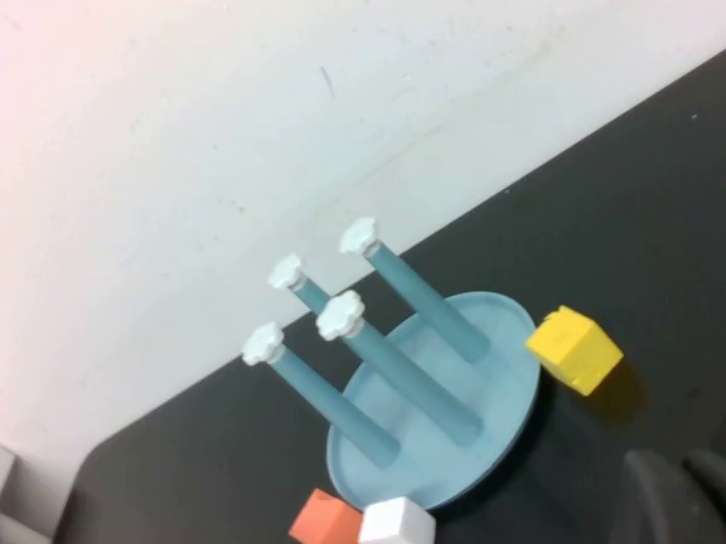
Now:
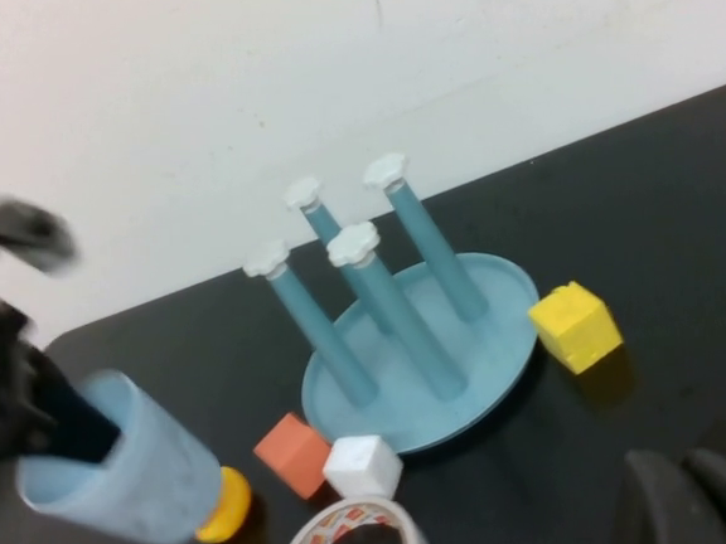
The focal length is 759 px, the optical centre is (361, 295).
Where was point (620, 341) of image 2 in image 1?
[621, 356]
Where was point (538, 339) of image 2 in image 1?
[542, 368]
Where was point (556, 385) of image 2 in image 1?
[570, 410]
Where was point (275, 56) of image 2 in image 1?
[238, 145]
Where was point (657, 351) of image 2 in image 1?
[658, 358]
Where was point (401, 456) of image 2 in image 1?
[431, 512]
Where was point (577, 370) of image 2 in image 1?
[586, 392]
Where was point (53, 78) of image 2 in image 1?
[34, 209]
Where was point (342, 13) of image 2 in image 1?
[292, 93]
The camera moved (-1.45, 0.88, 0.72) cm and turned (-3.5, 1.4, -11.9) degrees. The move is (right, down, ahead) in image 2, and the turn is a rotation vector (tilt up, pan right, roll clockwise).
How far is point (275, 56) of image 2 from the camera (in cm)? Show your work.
Match in image 1: (238, 145)
Lens distortion: small
With the camera's turn undone = (238, 145) rotated by (3.5, -1.4, 11.9) degrees = (256, 71)
Shift in x = 256 - 275 = -19 px
Pixels from centre = 256 - 361 = -105 px
Depth = (focal length * move right - pixels from centre * move ahead) / shift = (759 * (-1.45) - (-105) * 0.72) / (-19) = (-1100.55 - (-75.6)) / (-19) = -1024.95 / (-19) = 53.9 cm
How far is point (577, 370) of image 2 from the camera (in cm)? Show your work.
Match in image 1: (586, 392)
Lens distortion: small
With the camera's turn undone = (586, 392) rotated by (3.5, -1.4, 11.9) degrees = (545, 387)
Shift in x = 545 - 577 = -32 px
Pixels from centre = 545 - 361 = 184 px
Depth = (focal length * move right - pixels from centre * move ahead) / shift = (759 * (-1.45) - 184 * 0.72) / (-32) = (-1100.55 - 132.48) / (-32) = -1233.03 / (-32) = 38.5 cm
